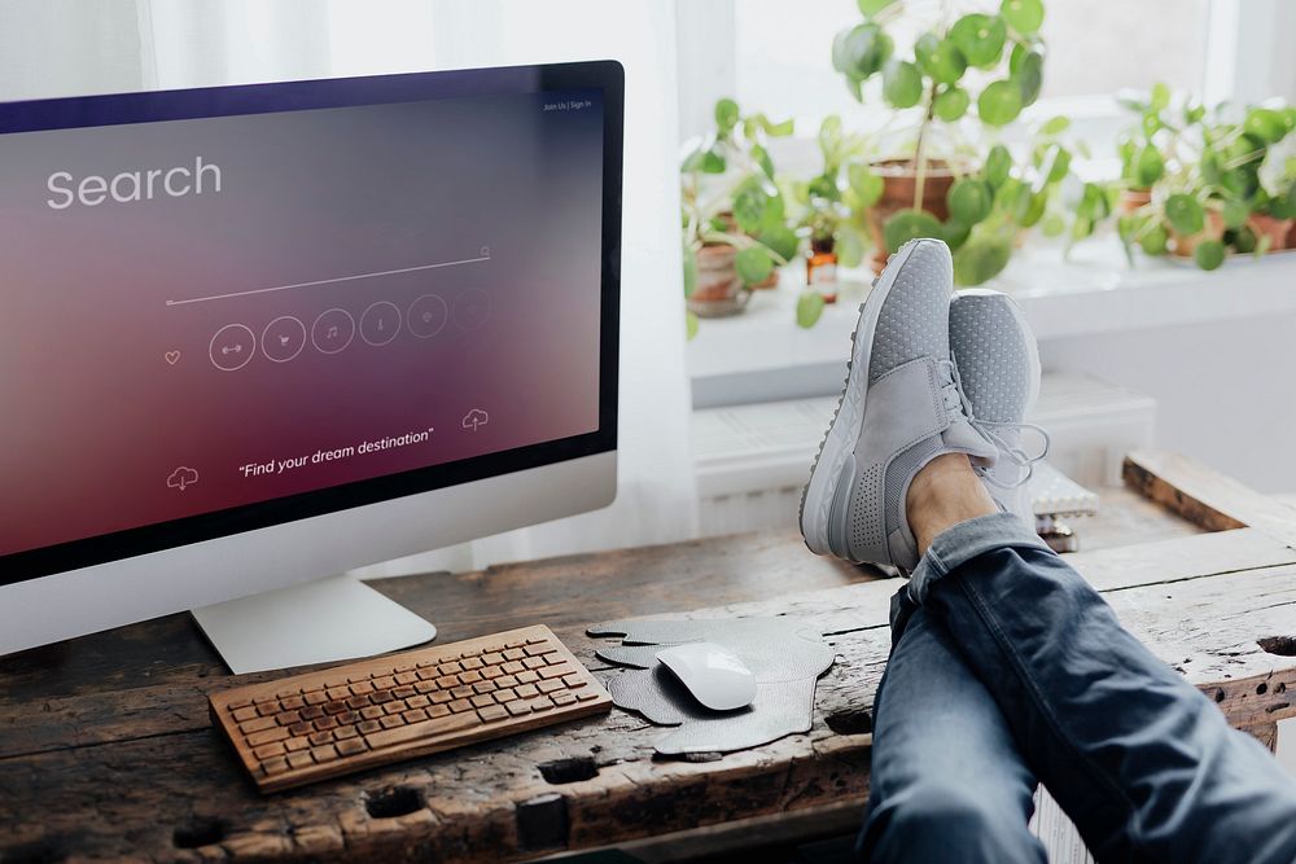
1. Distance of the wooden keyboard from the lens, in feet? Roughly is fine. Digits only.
5
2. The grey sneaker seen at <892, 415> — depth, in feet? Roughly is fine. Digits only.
6
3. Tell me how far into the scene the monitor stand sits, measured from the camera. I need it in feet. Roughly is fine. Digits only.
5
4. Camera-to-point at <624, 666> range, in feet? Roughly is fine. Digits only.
5
